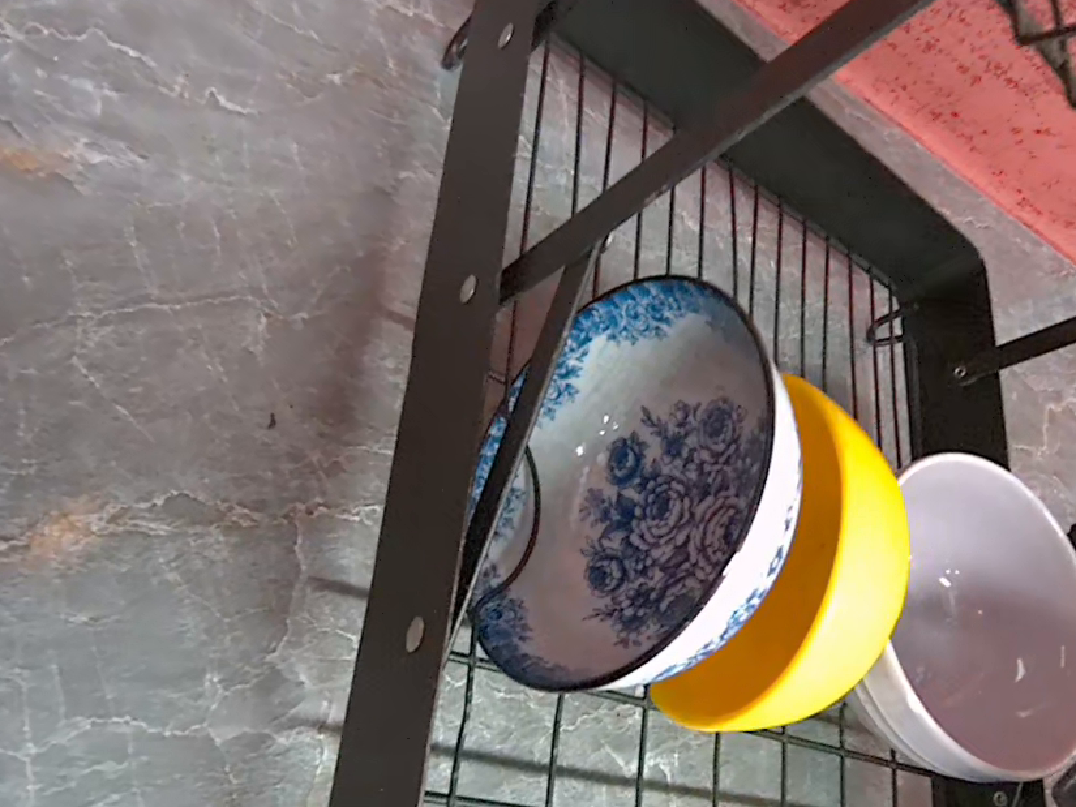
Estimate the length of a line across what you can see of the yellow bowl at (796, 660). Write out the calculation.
Physical span ≈ 9.2 cm
Edges: (741, 730), (868, 437)
Span in the image = √((868 − 741)² + (730 − 437)²) = 319 px
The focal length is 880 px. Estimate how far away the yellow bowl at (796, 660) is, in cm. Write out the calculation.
Depth = focal length × physical span ÷ span in the image = 880 × 9.2 ÷ 319 = 25.4 cm
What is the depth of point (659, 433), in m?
0.296
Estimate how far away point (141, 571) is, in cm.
23.5
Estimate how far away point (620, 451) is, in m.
0.302
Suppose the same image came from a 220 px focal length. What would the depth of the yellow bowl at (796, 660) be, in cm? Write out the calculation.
Depth = focal length × physical span ÷ span in the image = 220 × 9.2 ÷ 319 = 6.3 cm
